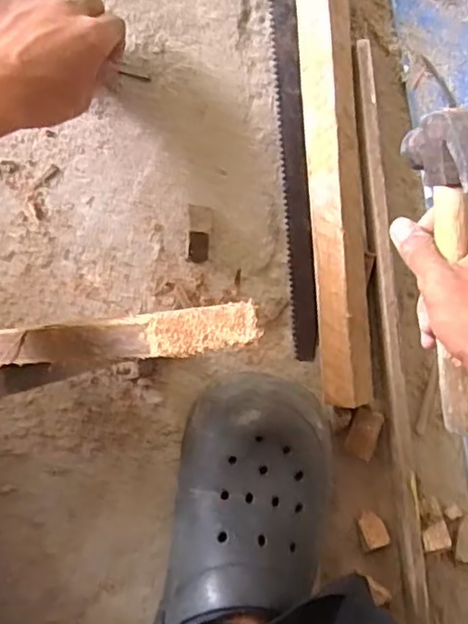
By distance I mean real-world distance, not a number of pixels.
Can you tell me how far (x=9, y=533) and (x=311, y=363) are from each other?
0.268 m

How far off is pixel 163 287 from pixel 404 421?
0.221m

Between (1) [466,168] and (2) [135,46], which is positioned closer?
(1) [466,168]

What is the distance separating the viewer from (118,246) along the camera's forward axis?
48.9 centimetres

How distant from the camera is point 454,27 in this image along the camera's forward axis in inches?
19.46

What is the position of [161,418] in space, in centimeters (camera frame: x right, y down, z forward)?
(-5.7, 8.5, 50.1)

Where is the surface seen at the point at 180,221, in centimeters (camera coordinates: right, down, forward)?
(-4.3, -7.3, 49.3)

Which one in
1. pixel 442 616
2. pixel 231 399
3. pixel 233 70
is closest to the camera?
pixel 231 399

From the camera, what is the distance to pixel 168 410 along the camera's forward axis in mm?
502

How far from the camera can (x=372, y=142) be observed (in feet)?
1.554

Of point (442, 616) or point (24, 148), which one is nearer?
point (24, 148)

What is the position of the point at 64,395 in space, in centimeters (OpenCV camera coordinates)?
(-13.2, 6.5, 49.5)

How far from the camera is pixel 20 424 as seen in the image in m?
0.494

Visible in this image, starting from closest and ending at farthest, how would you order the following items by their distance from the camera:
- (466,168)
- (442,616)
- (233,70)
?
(466,168) → (233,70) → (442,616)

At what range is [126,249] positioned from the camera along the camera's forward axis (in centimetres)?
49.1

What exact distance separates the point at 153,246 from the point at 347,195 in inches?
6.21

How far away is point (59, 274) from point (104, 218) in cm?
5.6

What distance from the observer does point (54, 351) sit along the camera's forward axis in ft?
1.152

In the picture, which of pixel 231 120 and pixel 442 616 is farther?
pixel 442 616

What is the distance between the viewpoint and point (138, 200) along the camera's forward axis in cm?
49.0

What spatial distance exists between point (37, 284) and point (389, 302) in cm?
27.7

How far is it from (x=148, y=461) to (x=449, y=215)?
0.988 feet

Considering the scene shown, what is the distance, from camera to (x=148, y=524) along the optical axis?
51.1 centimetres
